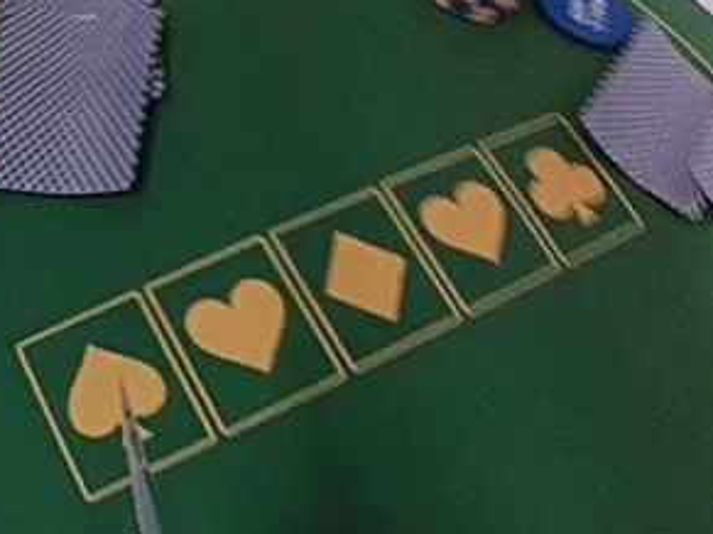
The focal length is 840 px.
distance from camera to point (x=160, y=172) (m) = 0.280
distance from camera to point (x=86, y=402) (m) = 0.238
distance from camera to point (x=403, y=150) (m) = 0.304
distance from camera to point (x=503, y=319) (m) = 0.280
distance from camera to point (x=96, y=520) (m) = 0.223
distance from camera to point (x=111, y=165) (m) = 0.270
